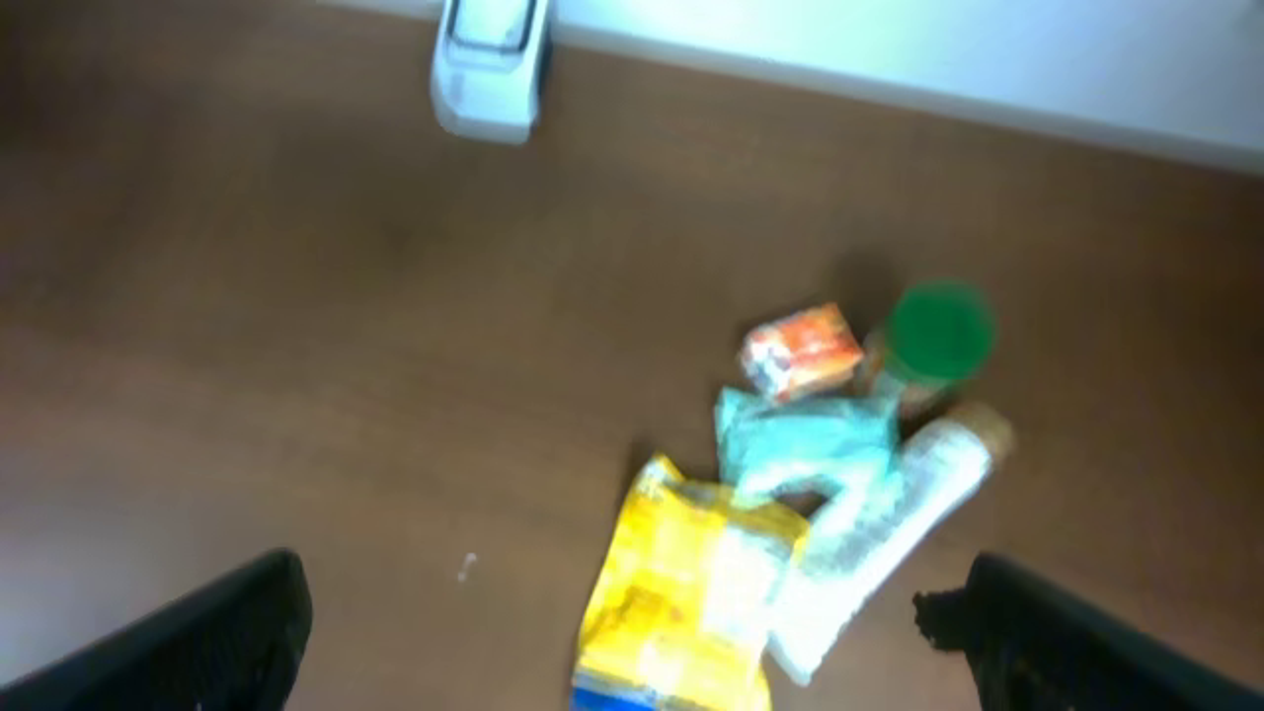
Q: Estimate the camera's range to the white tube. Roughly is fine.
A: 17 in
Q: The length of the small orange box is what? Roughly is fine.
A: 3 in
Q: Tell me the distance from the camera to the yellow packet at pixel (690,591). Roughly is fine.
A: 17 in
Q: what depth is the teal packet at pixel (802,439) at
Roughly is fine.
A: 17 in
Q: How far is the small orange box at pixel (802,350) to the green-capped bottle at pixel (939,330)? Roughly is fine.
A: 4 in
